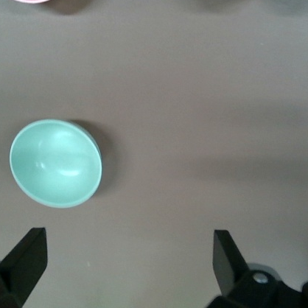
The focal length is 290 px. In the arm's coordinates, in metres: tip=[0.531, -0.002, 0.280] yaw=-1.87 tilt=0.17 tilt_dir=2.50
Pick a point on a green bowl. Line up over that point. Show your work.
Green bowl: at (55, 164)
Spot straight below the gripper: (152, 120)
Gap right in the image ≈ -0.158 m
Gap up in the image ≈ -0.070 m
Image right, in the arm's axes = (cos(yaw), sin(yaw)) = (cos(-1.87), sin(-1.87)) = (-0.295, -0.956)
Image up, in the arm's axes = (-sin(yaw), cos(yaw)) = (0.956, -0.295)
Move = gap right × image right + gap up × image up = -0.158 × (-0.295, -0.956) + (-0.070) × (0.956, -0.295) = (-0.020, 0.172) m
New position = tip + move = (0.531, -0.002) + (-0.020, 0.172) = (0.511, 0.170) m
Length of the move = √((-0.020)² + 0.172²) = 0.173 m
Lined up already (within 0.02 m)? 0.173 ≥ 0.02, so no
